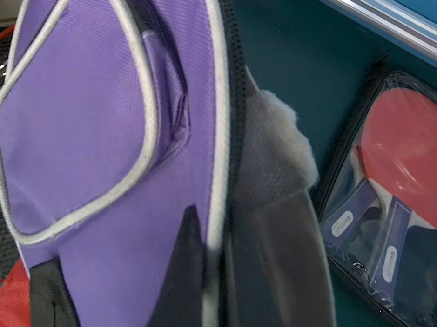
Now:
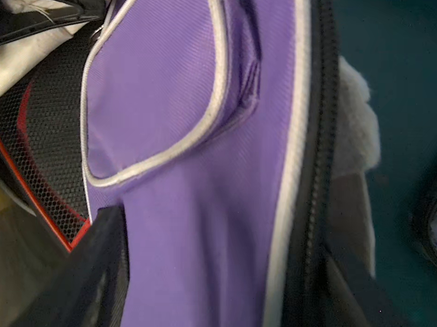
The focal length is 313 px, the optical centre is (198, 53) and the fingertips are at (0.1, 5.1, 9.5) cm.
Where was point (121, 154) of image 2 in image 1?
[52, 205]
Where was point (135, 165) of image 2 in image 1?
[70, 215]
